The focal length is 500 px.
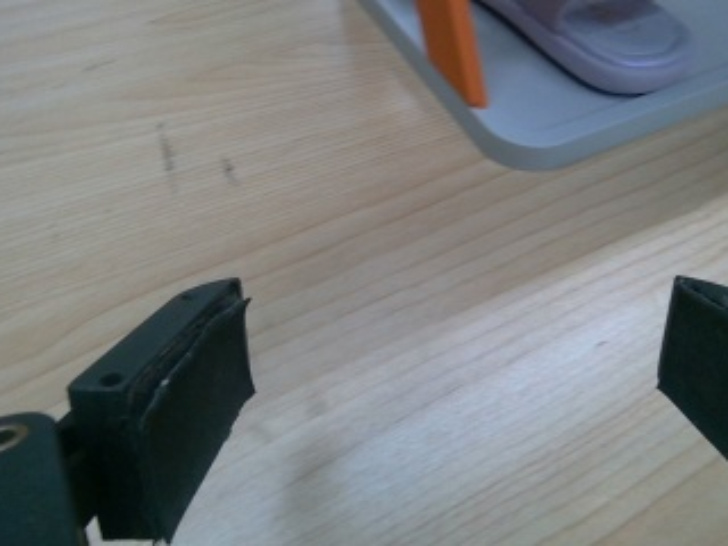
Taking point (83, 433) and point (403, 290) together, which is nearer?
point (83, 433)

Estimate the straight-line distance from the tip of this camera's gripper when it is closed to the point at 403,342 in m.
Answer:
0.040

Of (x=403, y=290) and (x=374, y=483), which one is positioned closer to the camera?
(x=374, y=483)

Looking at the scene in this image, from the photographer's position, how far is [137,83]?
0.226 meters

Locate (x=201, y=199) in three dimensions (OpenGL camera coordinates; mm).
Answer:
(-59, 27, -186)

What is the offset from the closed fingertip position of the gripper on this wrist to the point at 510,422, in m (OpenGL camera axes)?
(0.023, -0.034, -0.022)

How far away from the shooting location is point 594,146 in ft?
0.605

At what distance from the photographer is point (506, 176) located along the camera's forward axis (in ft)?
0.603

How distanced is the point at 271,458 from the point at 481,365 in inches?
2.53

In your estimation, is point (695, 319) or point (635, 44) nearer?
point (695, 319)

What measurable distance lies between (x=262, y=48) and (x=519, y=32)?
0.119 metres

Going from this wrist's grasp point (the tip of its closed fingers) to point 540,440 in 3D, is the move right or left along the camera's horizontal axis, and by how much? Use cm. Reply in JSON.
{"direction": "right", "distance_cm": 3.0}

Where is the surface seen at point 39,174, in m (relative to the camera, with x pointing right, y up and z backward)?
(-0.124, 0.038, -0.198)

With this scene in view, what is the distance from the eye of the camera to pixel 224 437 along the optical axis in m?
0.087

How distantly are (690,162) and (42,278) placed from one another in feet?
0.780

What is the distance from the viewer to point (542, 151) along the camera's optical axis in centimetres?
17.7

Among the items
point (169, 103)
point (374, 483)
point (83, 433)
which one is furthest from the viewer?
point (169, 103)

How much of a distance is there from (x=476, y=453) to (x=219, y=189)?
0.423 feet

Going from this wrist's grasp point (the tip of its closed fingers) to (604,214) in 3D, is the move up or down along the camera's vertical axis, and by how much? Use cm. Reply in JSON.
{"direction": "up", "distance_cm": 2.8}

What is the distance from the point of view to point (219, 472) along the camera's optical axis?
0.133 meters

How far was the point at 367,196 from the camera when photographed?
0.182 m

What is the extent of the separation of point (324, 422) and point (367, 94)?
0.463 ft

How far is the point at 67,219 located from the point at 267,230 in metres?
0.073

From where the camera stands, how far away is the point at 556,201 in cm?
17.6

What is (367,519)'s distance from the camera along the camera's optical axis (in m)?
0.124

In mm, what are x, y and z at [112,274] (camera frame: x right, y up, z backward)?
(-83, 0, -170)

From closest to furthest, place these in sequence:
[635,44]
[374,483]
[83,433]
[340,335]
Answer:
[83,433] → [374,483] → [340,335] → [635,44]
